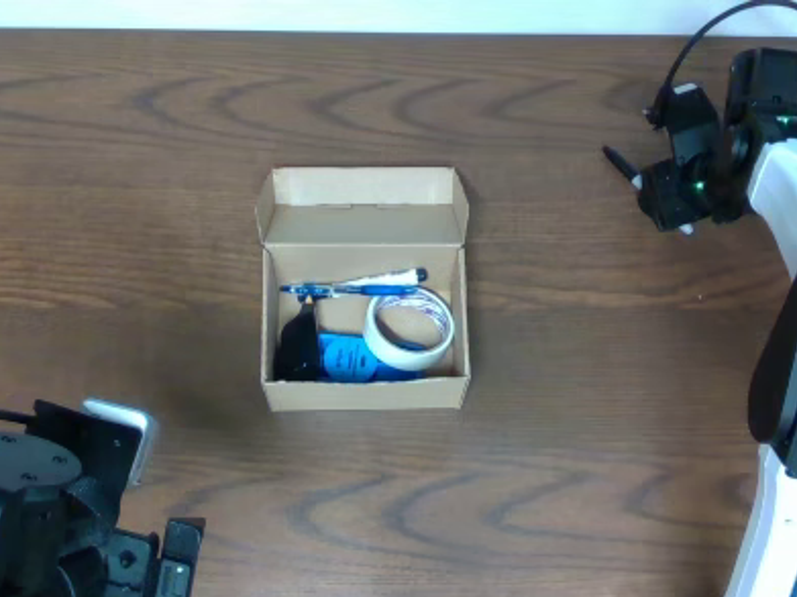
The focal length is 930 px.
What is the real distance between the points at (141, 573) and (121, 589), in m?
0.017
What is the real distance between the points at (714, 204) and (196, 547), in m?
0.595
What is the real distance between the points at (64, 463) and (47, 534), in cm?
3.4
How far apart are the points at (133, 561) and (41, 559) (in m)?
0.098
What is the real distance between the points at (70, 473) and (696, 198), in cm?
67.4
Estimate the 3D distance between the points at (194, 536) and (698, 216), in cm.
61.5
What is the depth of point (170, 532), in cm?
54.6
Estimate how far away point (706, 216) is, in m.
0.919
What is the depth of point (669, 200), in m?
0.912
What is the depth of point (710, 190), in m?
0.860
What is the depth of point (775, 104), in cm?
79.3
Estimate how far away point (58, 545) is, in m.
0.438
